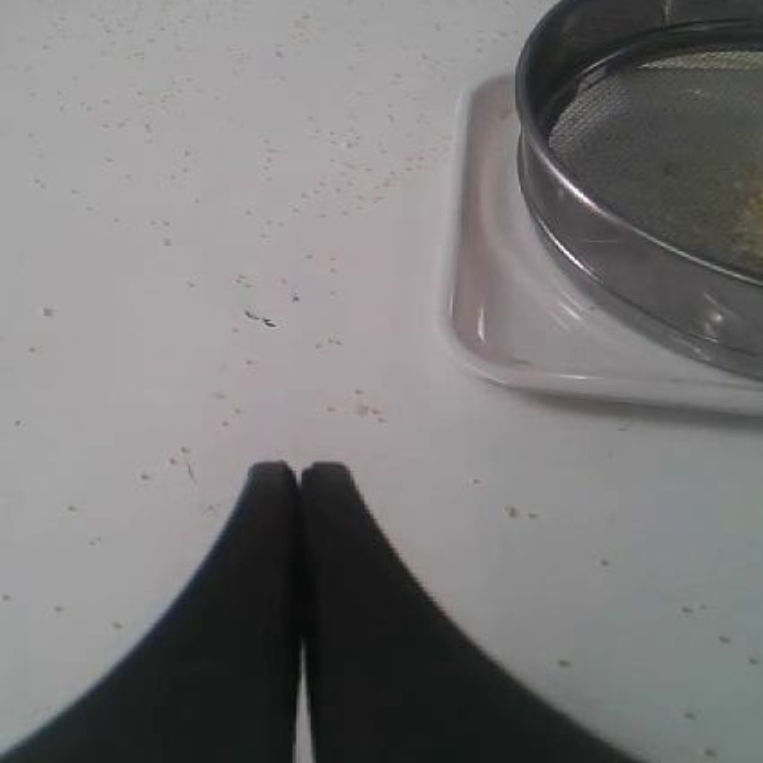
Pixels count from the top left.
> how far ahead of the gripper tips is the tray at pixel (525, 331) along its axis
approximately 0.19 m
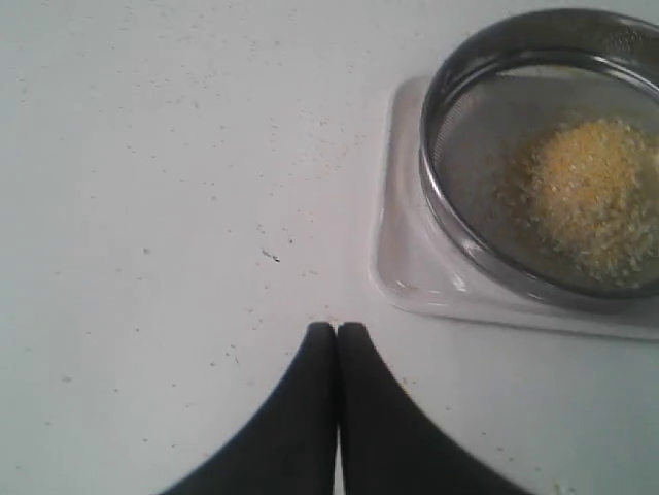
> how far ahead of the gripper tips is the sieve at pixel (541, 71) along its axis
approximately 0.31 m
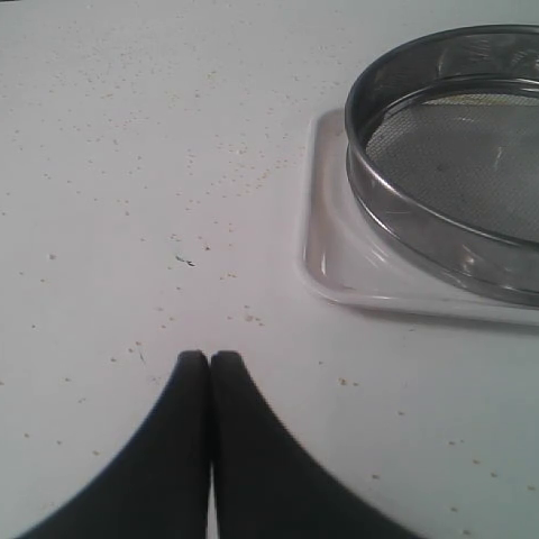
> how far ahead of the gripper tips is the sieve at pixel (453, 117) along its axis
approximately 0.30 m
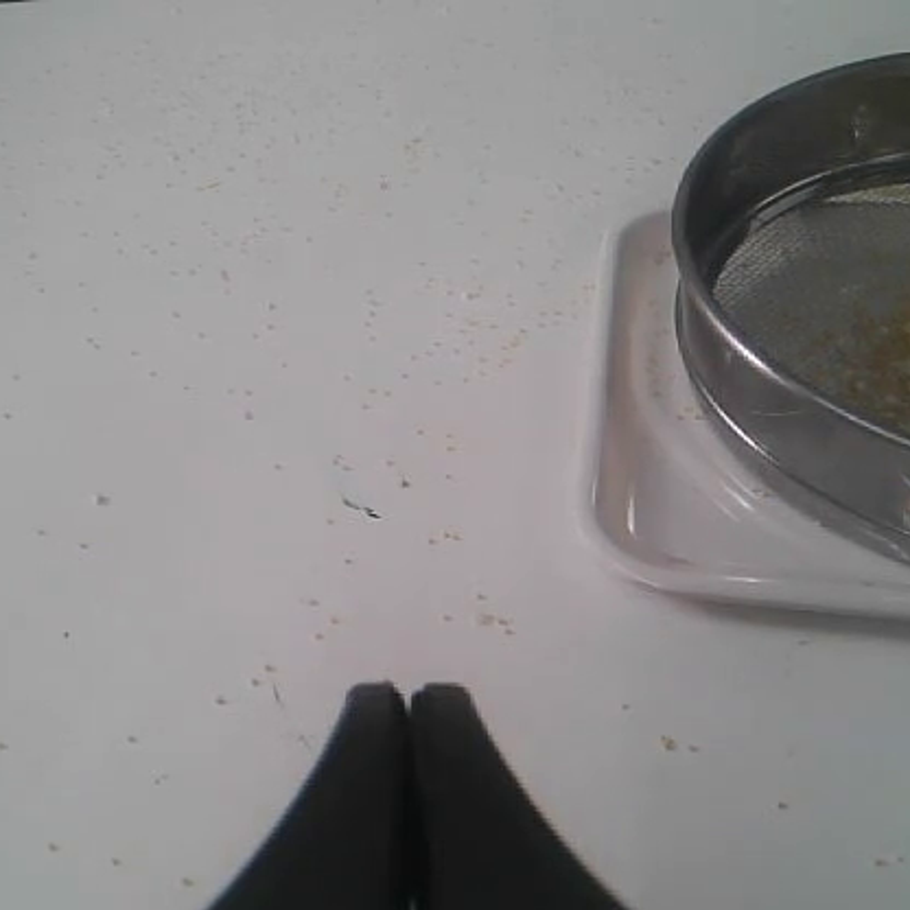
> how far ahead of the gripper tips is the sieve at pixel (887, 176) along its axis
approximately 0.32 m
